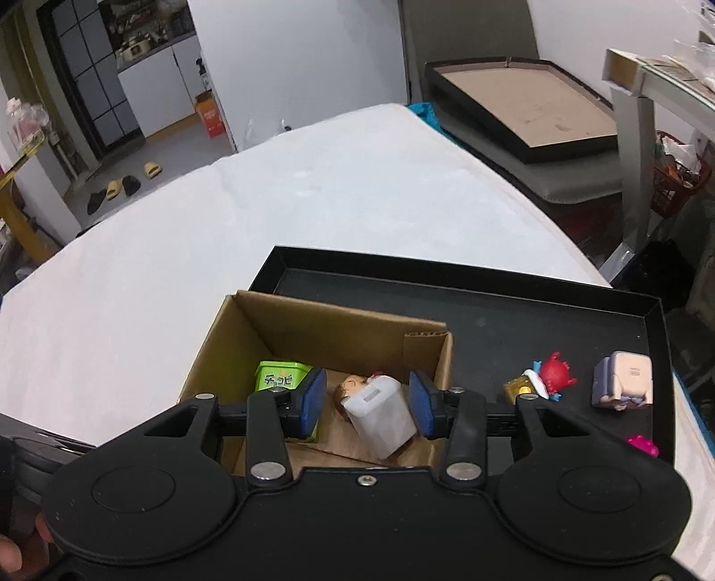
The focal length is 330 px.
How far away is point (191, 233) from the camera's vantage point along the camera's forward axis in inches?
17.86

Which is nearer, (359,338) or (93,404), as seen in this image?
(359,338)

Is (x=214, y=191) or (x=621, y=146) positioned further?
(x=214, y=191)

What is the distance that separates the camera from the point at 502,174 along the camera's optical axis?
493 mm

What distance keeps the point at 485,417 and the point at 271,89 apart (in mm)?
1590

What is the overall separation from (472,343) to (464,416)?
0.215 meters

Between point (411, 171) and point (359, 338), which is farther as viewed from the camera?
point (411, 171)

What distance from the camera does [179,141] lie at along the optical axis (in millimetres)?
1915

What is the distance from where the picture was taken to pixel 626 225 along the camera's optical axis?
449mm

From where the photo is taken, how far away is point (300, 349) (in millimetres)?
253

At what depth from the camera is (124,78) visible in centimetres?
158.4

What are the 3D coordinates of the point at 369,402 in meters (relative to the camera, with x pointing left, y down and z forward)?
(-0.001, 0.071, 0.215)

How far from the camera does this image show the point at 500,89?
1.910 ft

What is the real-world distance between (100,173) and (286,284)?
2987 millimetres

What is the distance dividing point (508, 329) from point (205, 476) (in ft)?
0.926

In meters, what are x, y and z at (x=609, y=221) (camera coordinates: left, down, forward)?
(-0.557, -0.172, 0.603)

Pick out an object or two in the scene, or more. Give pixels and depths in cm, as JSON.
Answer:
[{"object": "black tray", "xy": [492, 322], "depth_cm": 29.1}, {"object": "white tabletop", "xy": [224, 224], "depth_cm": 45.2}]

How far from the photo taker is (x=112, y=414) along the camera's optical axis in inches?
11.06
